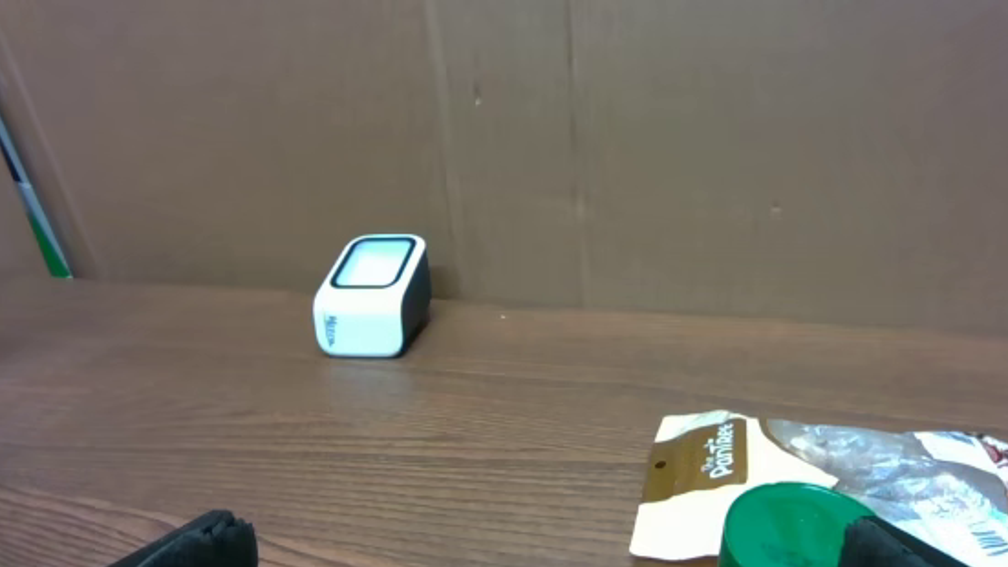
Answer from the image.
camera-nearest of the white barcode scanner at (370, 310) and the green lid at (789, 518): The green lid.
